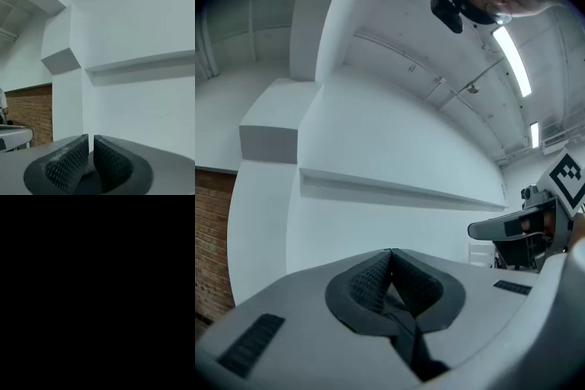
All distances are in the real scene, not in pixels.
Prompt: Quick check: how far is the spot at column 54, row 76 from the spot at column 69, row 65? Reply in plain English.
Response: The actual distance between the spot at column 54, row 76 and the spot at column 69, row 65 is close to 30 cm.

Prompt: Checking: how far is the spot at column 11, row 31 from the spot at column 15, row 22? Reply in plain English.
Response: A string stretched from the spot at column 11, row 31 to the spot at column 15, row 22 would measure 53 cm.

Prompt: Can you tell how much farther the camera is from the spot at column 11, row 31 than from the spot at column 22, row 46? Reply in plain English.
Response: The depth of the spot at column 11, row 31 exceeds that of the spot at column 22, row 46 by 34 cm.

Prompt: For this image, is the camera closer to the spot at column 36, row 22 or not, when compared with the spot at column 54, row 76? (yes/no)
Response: no

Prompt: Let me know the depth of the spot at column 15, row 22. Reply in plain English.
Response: The spot at column 15, row 22 is at a depth of 197 cm.

